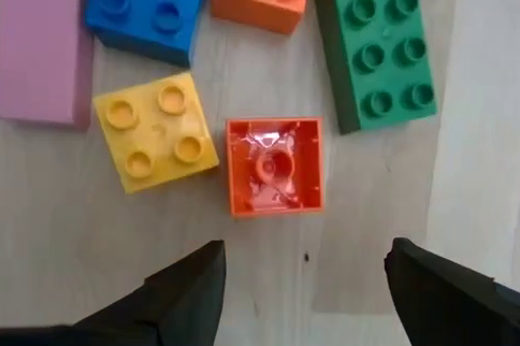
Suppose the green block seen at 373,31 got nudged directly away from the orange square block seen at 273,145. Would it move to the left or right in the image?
Right.
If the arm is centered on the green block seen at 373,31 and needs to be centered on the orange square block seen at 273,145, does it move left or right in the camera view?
Left.
